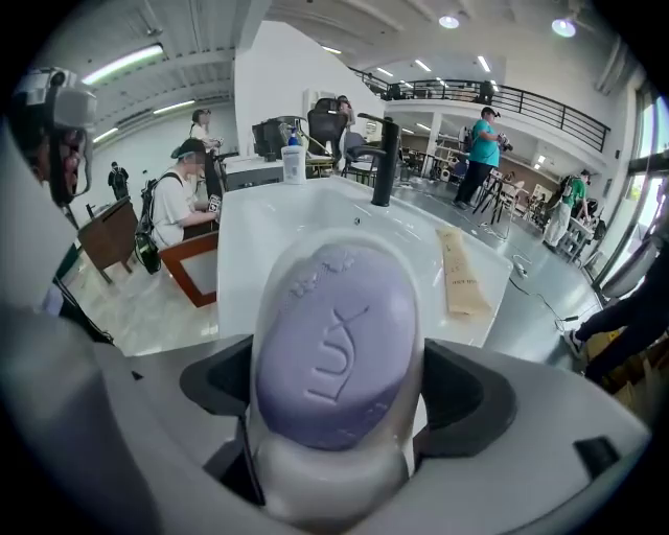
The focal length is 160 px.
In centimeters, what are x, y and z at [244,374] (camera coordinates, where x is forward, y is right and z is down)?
(6.7, -4.9, 5.9)

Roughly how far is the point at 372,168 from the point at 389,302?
5.414 feet

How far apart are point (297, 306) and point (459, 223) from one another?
231.3cm

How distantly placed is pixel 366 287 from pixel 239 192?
0.50 metres

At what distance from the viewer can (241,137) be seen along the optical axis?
2019mm

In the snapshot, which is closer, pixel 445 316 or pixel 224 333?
pixel 224 333

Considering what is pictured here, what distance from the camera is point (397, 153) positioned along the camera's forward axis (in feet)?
0.93

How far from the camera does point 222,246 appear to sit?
0.20 metres

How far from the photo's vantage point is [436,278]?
17.9 centimetres

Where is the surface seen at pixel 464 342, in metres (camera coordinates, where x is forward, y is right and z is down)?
(0.111, 0.115, 0.070)

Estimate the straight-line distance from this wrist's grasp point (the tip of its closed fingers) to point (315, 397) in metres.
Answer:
0.06

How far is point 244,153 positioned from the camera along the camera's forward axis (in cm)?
217.6

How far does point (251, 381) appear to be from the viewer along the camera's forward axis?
71 millimetres

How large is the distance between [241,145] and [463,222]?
3.59 m

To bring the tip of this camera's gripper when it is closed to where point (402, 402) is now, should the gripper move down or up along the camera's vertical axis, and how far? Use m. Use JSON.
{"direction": "down", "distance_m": 0.019}

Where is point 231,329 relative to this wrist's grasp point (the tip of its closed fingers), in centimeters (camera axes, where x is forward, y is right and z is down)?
(1.0, -8.3, 0.4)

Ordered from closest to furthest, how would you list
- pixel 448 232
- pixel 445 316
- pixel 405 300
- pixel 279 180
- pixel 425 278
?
pixel 405 300, pixel 445 316, pixel 425 278, pixel 448 232, pixel 279 180

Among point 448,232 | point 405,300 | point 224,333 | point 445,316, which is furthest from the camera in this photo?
point 448,232

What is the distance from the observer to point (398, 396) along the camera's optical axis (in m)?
0.06

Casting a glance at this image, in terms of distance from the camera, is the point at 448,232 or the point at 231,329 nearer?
the point at 231,329

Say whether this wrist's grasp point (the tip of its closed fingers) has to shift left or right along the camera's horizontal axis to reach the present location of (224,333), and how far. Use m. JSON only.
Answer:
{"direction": "left", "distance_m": 0.088}

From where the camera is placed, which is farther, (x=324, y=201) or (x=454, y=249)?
(x=324, y=201)

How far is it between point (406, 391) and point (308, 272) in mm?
80

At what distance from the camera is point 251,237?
9.05 inches

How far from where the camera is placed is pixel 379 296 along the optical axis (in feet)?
0.22

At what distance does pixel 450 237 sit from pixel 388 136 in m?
0.23

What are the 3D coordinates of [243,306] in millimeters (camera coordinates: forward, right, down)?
(136, -89, 41)
